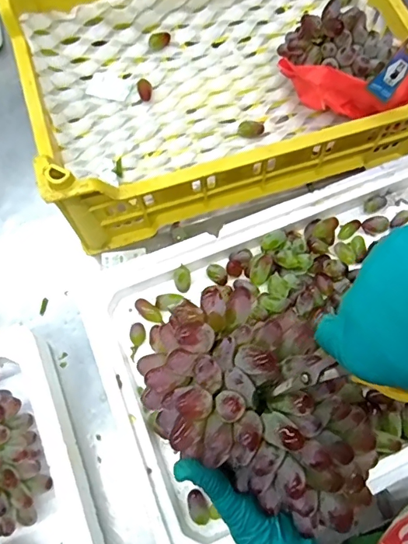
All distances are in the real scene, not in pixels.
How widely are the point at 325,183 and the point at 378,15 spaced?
0.796 ft

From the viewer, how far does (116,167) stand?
542 millimetres

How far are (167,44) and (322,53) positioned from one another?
0.222 m

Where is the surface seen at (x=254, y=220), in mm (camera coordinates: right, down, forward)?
(57, -58, 516)

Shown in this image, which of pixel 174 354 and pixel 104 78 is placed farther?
pixel 104 78

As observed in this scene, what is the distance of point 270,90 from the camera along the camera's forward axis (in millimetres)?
587

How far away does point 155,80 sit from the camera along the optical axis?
0.599 m

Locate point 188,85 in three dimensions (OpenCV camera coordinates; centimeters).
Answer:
(-1.9, -23.8, 59.1)

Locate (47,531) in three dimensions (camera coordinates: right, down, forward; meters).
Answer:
(-0.146, 0.244, 0.448)

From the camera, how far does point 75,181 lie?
442mm

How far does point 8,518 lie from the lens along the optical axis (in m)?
0.408

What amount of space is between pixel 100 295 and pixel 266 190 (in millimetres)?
238

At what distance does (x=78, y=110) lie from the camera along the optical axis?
580mm

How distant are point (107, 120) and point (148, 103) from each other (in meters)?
0.056

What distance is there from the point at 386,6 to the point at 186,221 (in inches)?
14.78

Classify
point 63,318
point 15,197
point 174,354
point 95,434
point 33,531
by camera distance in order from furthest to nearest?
point 15,197 > point 63,318 > point 95,434 > point 33,531 > point 174,354

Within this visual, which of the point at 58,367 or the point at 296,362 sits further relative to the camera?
the point at 58,367

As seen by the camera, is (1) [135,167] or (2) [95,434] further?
(1) [135,167]

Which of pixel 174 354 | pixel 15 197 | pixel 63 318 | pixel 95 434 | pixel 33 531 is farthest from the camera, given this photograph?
pixel 15 197

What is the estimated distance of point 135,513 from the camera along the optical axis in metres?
0.470

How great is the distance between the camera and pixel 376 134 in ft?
1.791

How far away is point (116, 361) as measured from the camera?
1.561 feet

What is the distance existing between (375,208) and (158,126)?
0.928ft
